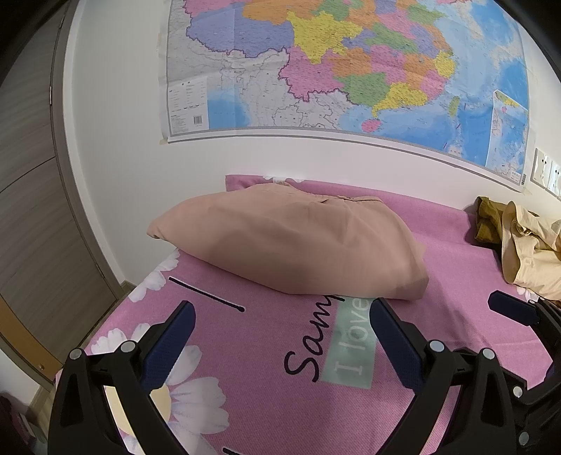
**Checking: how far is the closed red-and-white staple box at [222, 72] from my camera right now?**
I don't see a closed red-and-white staple box.

